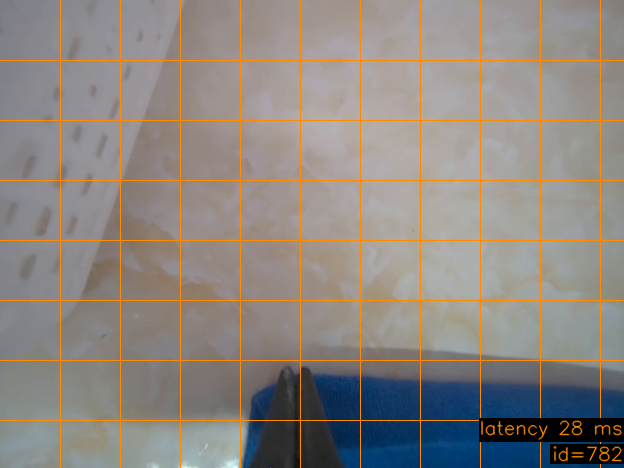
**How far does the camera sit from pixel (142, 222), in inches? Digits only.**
4.0

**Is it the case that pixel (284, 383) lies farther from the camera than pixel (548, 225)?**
no

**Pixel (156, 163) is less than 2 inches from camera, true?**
no

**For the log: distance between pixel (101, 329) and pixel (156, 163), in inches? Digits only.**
2.6

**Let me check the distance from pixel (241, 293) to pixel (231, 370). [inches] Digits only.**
1.1

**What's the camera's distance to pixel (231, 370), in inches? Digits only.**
4.1

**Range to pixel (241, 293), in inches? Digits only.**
4.2

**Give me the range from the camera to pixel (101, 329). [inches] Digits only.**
3.8

